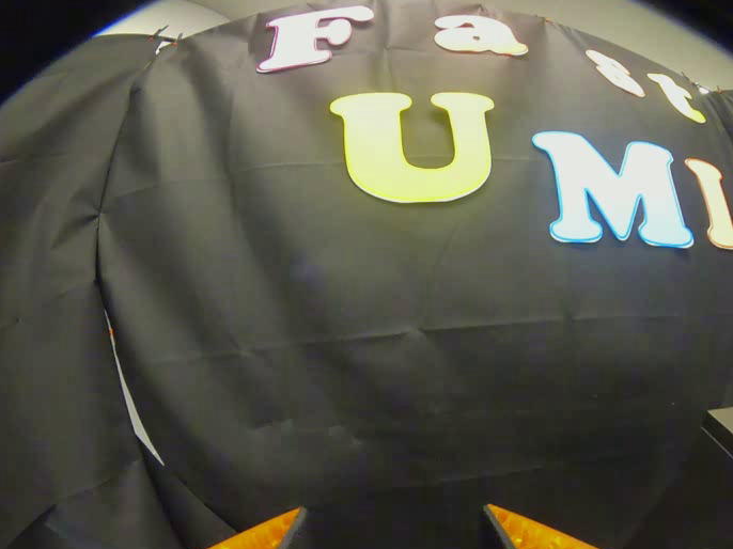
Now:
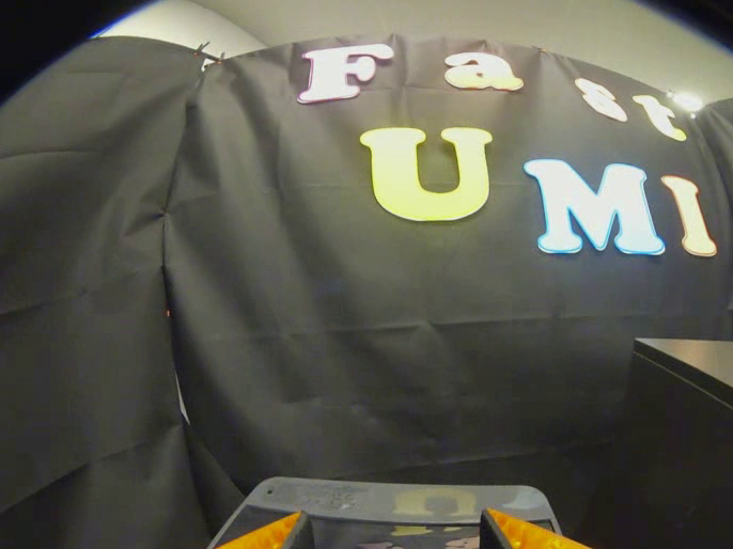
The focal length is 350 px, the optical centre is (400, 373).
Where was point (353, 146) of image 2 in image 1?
[322, 117]
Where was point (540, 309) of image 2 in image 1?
[551, 310]
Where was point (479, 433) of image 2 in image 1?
[478, 451]
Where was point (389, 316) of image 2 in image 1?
[370, 323]
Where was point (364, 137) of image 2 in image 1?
[336, 104]
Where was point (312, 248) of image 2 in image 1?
[271, 242]
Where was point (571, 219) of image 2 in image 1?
[588, 202]
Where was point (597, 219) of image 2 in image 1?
[619, 204]
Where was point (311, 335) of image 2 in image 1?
[276, 350]
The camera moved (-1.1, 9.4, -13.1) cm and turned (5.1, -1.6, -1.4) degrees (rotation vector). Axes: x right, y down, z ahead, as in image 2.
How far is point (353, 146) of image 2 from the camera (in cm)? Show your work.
Match in image 1: (322, 117)
Lens distortion: too large to triangulate
Estimated depth: about 65.6 cm
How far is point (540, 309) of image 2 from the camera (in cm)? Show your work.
Match in image 1: (551, 310)
Lens distortion: too large to triangulate
Estimated depth: about 76.3 cm
